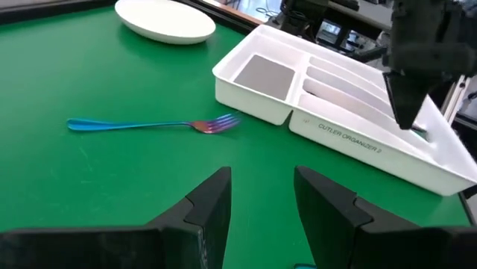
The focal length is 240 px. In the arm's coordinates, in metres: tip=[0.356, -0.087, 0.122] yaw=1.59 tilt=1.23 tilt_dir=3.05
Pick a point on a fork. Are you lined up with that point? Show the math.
Fork: at (150, 125)
Spot straight below the gripper: below the image
Error right in the image ~ -0.088 m
Error up in the image ~ 0.164 m
Image right, in the arm's axes = (cos(yaw), sin(yaw)) = (cos(1.59), sin(1.59)) = (-0.019, 1.000)
Image up, in the arm's axes = (-sin(yaw), cos(yaw)) = (-1.000, -0.019)
Move = error right * image right + error up * image up = -0.088 * (-0.019, 1.000) + 0.164 * (-1.000, -0.019) = (-0.162, -0.091) m
Target = tip + move = (0.356, -0.087) + (-0.162, -0.091) = (0.194, -0.178) m
Distance to move = sqrt((-0.162)**2 + (-0.091)**2) = 0.186 m
Lined up (within 0.02 m)? 0.186 >= 0.02, so no
